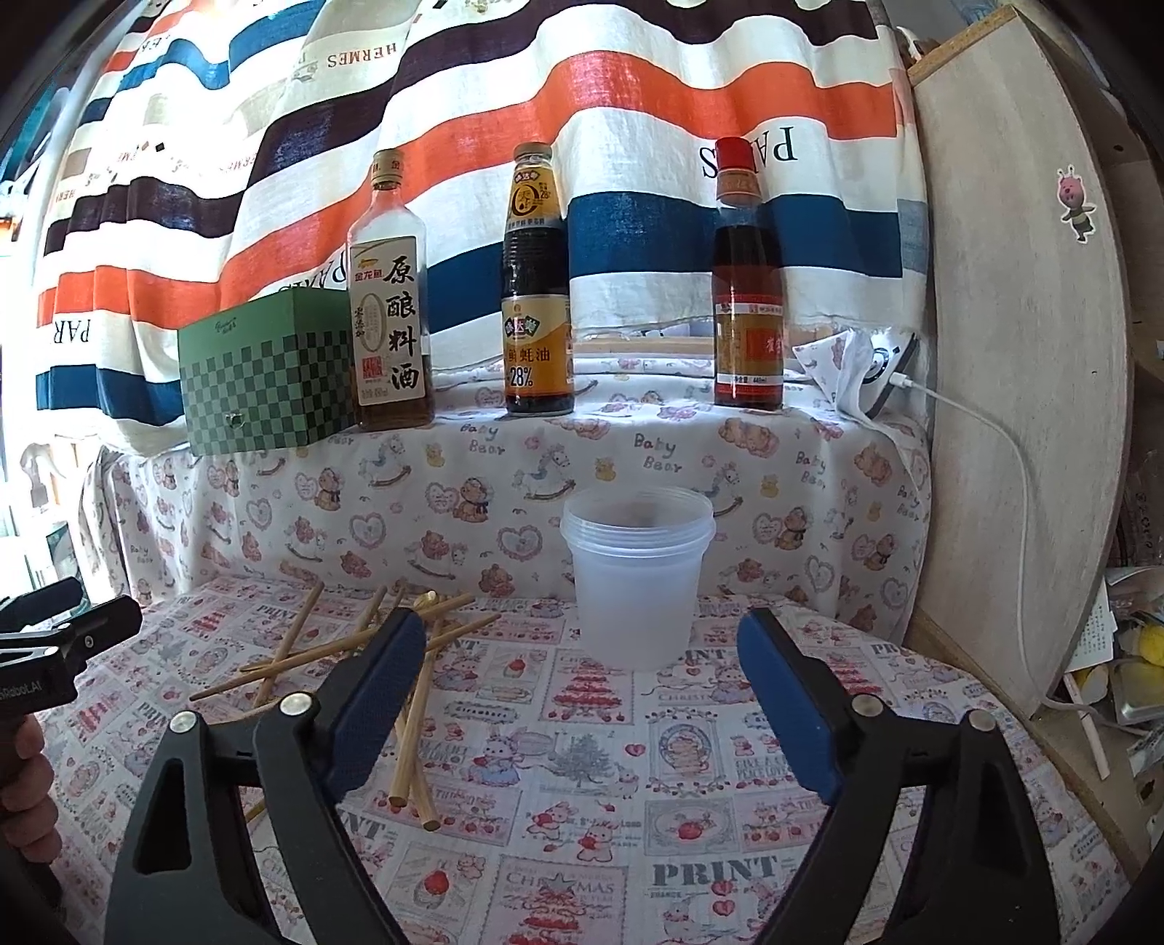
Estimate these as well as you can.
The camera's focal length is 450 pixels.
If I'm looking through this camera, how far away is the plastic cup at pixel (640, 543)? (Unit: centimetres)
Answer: 24.3 cm
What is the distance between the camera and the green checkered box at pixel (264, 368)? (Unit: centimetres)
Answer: 29.6 cm
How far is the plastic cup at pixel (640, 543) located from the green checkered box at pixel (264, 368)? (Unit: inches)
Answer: 13.0 in
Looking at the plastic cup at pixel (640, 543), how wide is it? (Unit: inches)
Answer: 3.0 in
